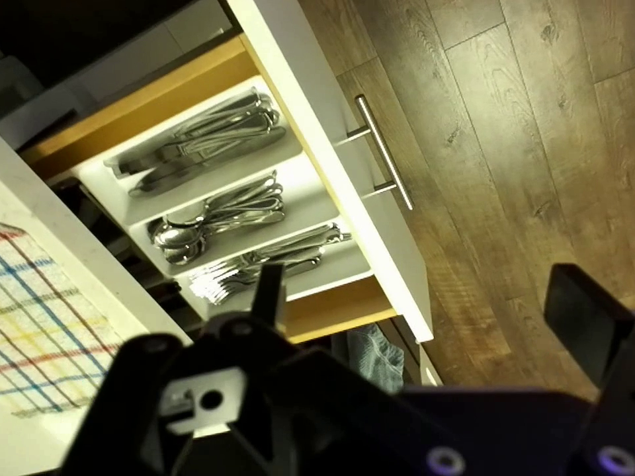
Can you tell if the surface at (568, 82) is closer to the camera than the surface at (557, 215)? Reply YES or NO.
YES

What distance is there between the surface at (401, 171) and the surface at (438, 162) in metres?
0.11

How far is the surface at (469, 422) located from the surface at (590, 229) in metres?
1.56

